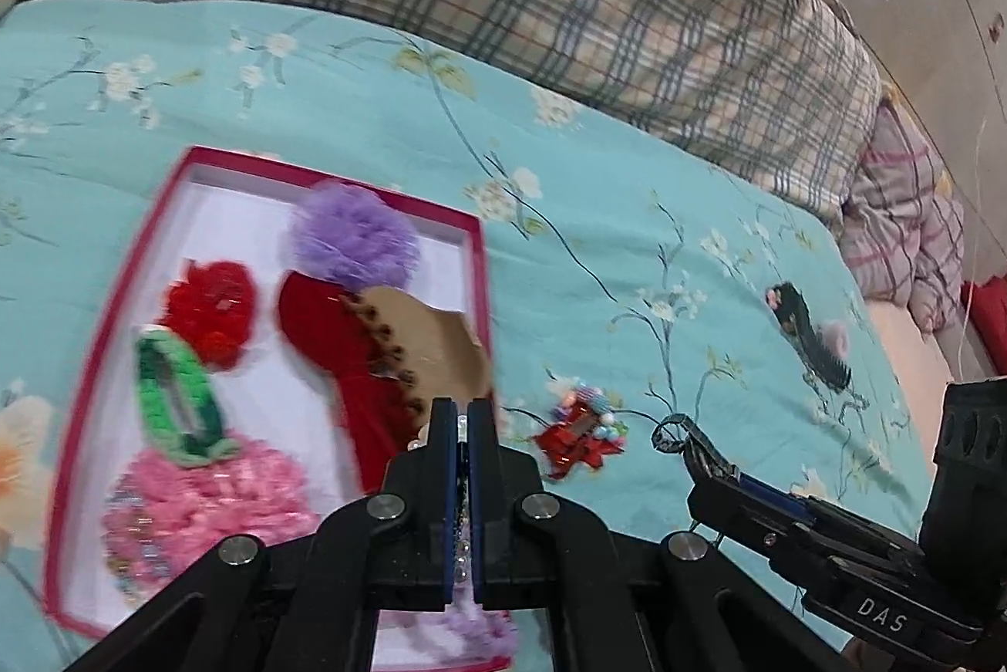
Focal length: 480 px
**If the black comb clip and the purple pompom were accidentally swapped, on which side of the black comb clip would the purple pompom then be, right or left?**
right

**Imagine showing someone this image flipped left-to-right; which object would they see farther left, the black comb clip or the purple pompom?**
the black comb clip

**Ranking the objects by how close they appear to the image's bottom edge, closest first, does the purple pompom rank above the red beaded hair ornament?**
no

